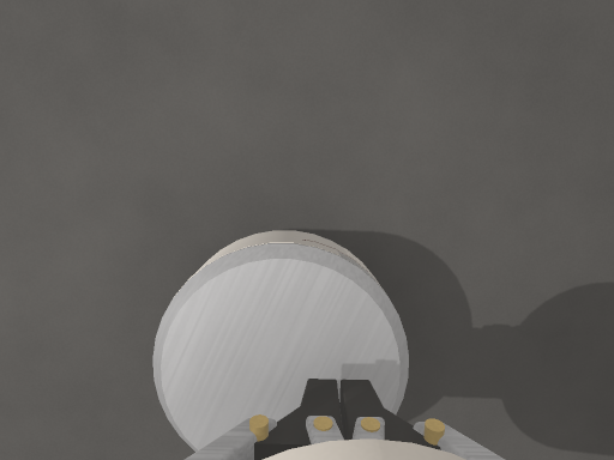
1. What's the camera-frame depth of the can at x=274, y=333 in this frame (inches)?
around 4.8in
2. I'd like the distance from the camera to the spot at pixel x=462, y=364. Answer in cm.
around 16.3cm
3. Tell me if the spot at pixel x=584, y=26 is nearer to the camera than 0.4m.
yes
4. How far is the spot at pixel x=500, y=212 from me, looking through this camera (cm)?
around 15.3cm
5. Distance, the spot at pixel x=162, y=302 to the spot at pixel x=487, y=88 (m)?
around 0.152m
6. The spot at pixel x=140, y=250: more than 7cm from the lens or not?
yes
